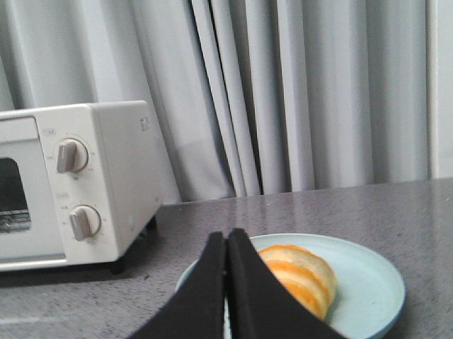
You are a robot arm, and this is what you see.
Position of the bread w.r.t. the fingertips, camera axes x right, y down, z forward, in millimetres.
(64, 64, 176)
